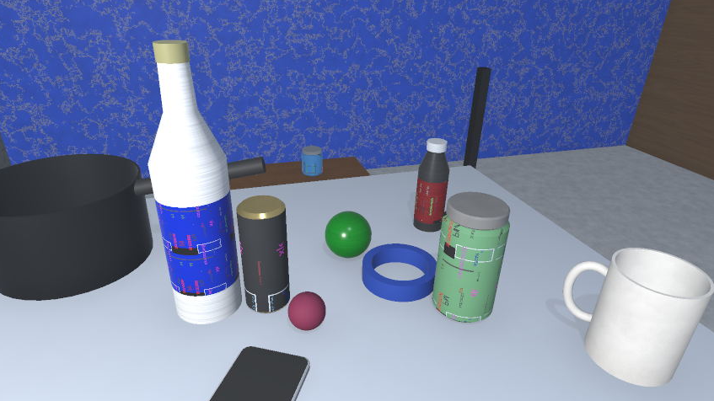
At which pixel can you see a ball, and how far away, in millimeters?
[348,234], 597 millimeters

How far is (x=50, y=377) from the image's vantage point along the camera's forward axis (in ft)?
1.42

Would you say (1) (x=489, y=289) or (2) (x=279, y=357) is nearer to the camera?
(2) (x=279, y=357)

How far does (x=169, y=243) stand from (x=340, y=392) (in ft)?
0.77

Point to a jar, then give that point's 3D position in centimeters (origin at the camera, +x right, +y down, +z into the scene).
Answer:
[470,255], at (12.2, 5.9, 47.4)

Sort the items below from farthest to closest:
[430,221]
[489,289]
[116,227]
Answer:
[430,221]
[116,227]
[489,289]

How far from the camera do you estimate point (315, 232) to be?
2.289 feet

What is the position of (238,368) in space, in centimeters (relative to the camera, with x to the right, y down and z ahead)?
(-11.8, 16.7, 44.0)

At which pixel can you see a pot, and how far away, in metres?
(71, 235), 0.515 metres

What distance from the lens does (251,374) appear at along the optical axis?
433mm

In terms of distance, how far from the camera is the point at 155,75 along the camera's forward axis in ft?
8.57

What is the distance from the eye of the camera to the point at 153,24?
250.0 cm

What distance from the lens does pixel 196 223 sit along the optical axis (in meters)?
0.45

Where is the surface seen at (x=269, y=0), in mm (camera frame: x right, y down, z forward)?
(-515, -1178, 2622)

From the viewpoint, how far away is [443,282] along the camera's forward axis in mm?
508

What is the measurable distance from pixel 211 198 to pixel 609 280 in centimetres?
41.1

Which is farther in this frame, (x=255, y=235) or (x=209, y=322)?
(x=209, y=322)

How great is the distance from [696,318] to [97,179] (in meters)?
0.77

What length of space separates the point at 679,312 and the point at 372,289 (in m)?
0.32

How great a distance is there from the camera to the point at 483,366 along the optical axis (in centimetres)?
46.0
